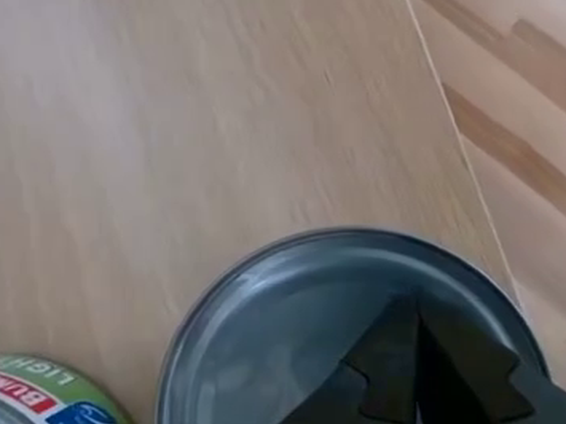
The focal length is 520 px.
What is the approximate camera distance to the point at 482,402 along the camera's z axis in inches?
2.36

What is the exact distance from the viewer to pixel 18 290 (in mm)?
158

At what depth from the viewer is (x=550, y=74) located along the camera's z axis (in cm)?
26.4

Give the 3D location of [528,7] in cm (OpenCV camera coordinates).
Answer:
(13.4, -11.2, 26.8)

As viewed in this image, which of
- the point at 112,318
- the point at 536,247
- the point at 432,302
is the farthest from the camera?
the point at 536,247

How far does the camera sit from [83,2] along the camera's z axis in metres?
0.16

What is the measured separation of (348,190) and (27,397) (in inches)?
3.57

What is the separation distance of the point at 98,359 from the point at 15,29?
0.312 feet

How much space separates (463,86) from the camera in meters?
0.27

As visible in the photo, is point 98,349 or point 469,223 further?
point 98,349

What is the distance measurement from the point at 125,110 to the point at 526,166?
0.21 metres

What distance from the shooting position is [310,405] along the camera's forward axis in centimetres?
6.3

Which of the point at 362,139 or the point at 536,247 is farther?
the point at 536,247

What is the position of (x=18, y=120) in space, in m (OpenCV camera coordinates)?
(-0.072, -0.025, 0.160)

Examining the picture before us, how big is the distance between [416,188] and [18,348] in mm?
120

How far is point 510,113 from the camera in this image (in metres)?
0.27

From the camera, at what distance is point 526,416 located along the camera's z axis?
0.06 m

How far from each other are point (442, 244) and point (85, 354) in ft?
0.34

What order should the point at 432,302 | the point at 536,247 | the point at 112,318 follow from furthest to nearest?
1. the point at 536,247
2. the point at 112,318
3. the point at 432,302

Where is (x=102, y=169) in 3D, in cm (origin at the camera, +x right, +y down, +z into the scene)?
(-4.8, -1.1, 15.3)

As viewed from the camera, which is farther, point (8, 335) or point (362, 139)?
point (8, 335)

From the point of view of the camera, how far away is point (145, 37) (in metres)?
0.15

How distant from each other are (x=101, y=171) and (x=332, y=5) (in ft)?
0.26
